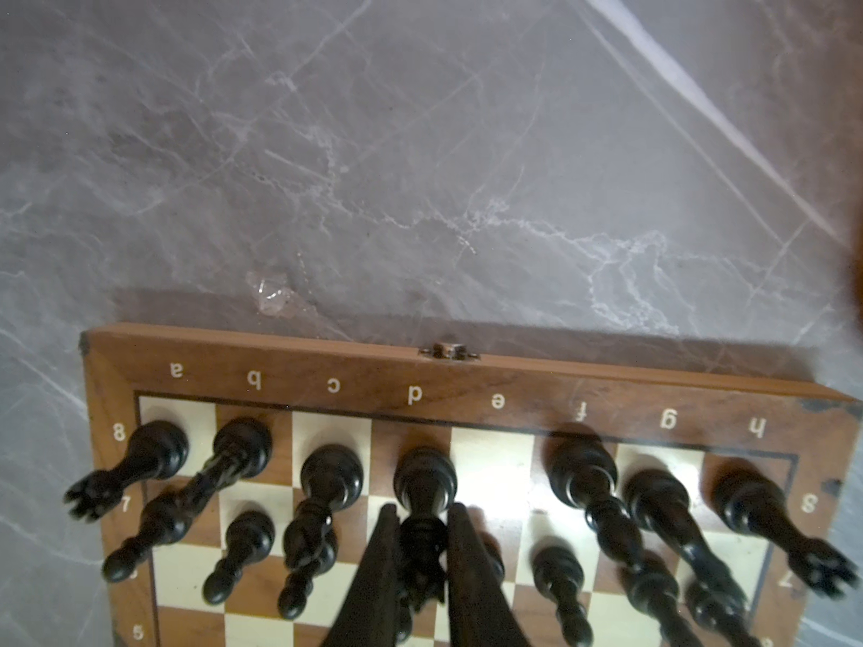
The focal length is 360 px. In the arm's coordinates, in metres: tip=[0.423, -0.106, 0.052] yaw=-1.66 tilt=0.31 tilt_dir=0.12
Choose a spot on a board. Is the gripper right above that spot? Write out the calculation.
Board: pixel (385, 400)
Spot straight below the gripper: (422, 527)
Offset right in the picture ≈ -0.013 m
Offset up in the picture ≈ 0.023 m
Picture right, in the arm's axes = (cos(yaw), sin(yaw)) = (cos(-1.66), sin(-1.66)) = (-0.089, -0.996)
Picture up, in the arm's axes = (-sin(yaw), cos(yaw)) = (0.996, -0.089)
Move = offset right × picture right + offset up × picture up = -0.013 × (-0.089, -0.996) + 0.023 × (0.996, -0.089) = (0.024, 0.011) m
Goal = tip + move = (0.423, -0.106) + (0.024, 0.011) = (0.447, -0.095) m
Distance to move = √(0.024² + 0.011²) = 0.026 m
Lined up (within 0.02 m)? 0.026 ≥ 0.02, so no
